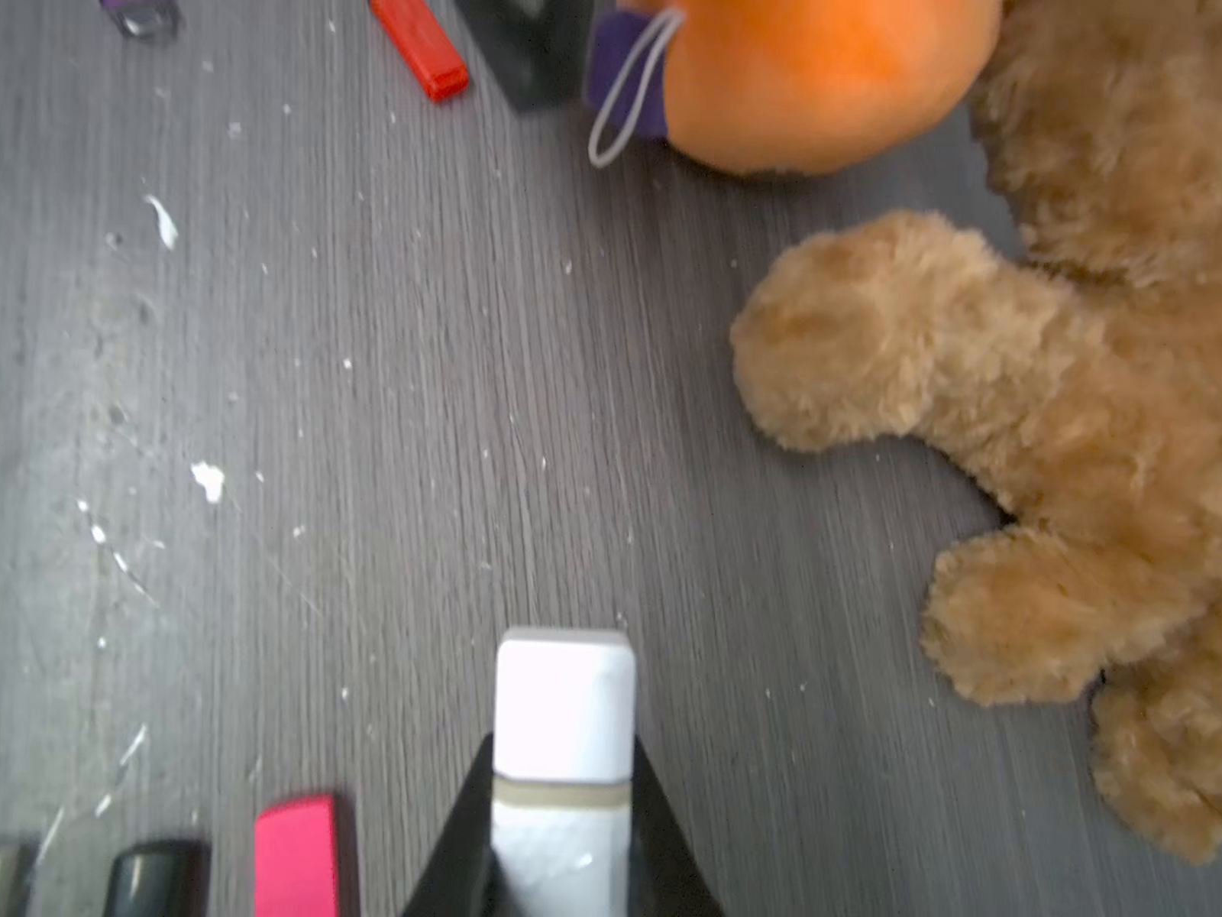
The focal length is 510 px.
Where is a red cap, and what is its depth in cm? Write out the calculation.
Location: (294, 826)
Edges: (255, 856), (336, 856)
Span in the image = 336 - 255 = 81 px
Actual span ≈ 1.9 cm
Depth = focal length × actual span / span in the image = 510 × 1.9 / 81 = 12.0 cm
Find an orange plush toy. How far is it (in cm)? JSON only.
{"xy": [798, 84], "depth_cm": 14.2}
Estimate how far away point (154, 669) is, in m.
0.135
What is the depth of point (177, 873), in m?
0.125
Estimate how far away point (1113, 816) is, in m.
0.207
